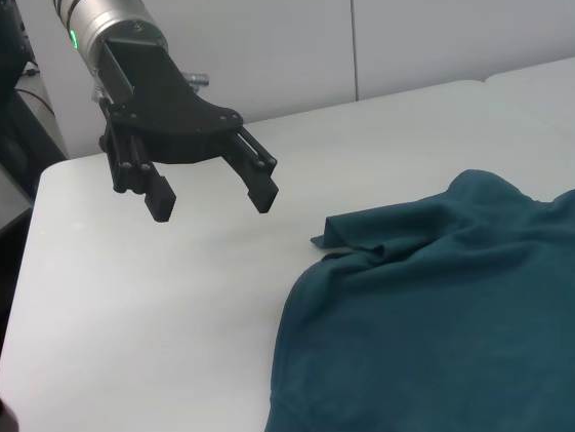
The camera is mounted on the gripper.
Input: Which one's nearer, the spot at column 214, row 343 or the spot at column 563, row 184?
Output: the spot at column 214, row 343
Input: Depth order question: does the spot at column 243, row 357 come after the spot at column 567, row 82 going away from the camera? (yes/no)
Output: no
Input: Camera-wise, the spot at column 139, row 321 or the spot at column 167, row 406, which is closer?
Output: the spot at column 167, row 406
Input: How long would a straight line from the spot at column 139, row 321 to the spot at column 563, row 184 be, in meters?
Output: 0.419 m
